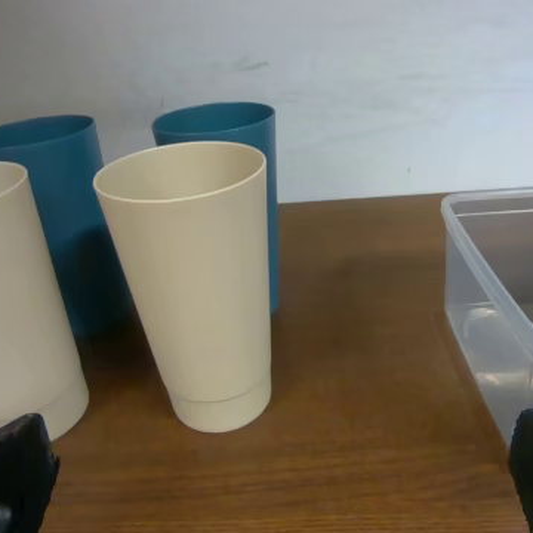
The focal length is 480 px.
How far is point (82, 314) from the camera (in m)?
0.40
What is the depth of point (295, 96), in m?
0.56
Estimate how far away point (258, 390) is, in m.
0.31
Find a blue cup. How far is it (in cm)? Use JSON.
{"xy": [51, 142], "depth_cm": 32.4}
